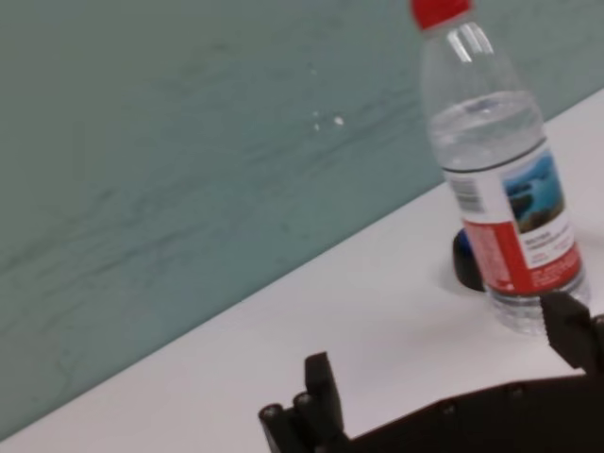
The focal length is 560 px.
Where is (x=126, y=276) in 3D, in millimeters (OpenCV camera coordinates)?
(-177, 39, 556)

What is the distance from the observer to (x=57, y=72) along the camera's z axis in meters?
0.496

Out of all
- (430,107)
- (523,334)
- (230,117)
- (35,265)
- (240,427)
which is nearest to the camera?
(430,107)

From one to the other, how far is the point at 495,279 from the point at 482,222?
0.045 m

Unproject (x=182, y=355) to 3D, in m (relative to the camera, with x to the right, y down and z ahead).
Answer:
(-0.122, 0.114, 0.550)

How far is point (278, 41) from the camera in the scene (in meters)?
0.567

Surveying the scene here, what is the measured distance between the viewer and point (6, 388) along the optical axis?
0.532 metres

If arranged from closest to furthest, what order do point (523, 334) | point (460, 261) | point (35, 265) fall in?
point (523, 334) → point (460, 261) → point (35, 265)

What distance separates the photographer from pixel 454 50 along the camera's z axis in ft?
1.043

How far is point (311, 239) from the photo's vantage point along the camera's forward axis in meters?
0.626

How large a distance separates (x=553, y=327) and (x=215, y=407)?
0.317 m

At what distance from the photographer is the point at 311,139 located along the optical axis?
60.2 cm

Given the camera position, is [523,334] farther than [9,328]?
No

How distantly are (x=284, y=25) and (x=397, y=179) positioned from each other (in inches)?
8.32

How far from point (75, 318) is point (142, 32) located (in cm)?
27.3

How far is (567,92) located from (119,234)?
0.569 meters

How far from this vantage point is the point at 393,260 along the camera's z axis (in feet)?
1.810

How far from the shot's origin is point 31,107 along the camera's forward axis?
49.4cm

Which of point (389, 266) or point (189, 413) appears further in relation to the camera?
point (389, 266)

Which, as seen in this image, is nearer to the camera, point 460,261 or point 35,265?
point 460,261

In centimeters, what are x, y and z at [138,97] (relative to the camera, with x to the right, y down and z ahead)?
(-15.7, -12.9, 52.6)

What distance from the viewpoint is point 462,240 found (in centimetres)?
45.8

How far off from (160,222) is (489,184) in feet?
1.109
